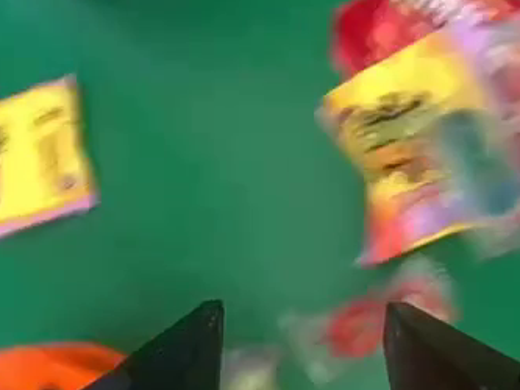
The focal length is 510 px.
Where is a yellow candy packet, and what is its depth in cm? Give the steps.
Position in the image: (383, 111)
Opposite edges: (387, 60), (435, 239)
Apparent span = sqrt((435 - 387)**2 + (239 - 60)**2) = 185 px
True span ~ 7.6 cm
Depth = focal length * true span / apparent span = 510 * 7.6 / 185 = 21.0 cm
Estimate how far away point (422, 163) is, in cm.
20.2
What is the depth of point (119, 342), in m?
0.275
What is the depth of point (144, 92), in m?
0.268
